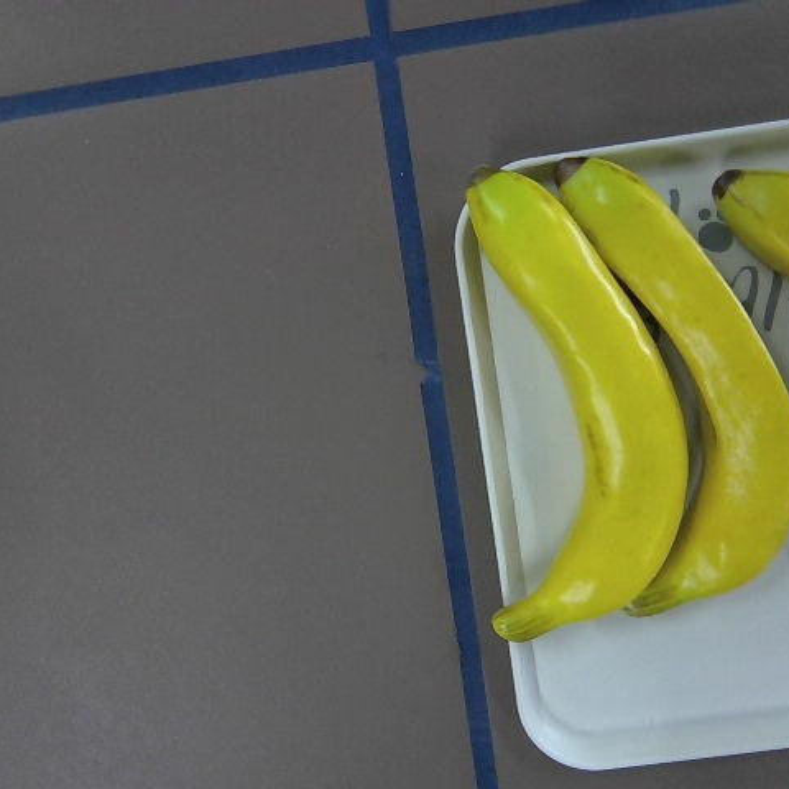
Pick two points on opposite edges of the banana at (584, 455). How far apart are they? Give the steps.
Actual size ≈ 16.1 cm
Endpoints: (570, 219), (595, 617)
Apparent size = √((595 - 570)² + (617 - 219)²) = 399 px
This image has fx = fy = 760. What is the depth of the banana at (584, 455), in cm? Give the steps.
Depth = focal length · actual size / apparent size = 760 · 16.1 / 399 = 30.7 cm
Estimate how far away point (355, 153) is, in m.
0.323
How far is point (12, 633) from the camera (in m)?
0.357
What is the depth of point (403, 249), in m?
0.328
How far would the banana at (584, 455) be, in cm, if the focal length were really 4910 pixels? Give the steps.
Depth = focal length · actual size / apparent size = 4910 · 16.1 / 399 = 198.1 cm
